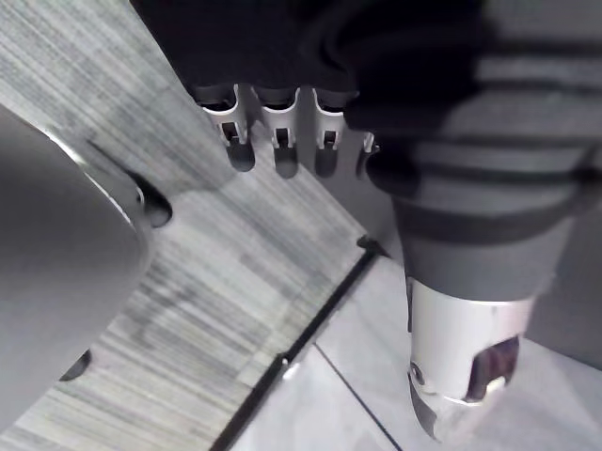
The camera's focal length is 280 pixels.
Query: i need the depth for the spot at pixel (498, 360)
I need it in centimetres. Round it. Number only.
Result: 7
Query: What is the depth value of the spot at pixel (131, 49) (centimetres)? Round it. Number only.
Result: 53
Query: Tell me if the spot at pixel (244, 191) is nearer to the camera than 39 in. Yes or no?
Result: Yes.
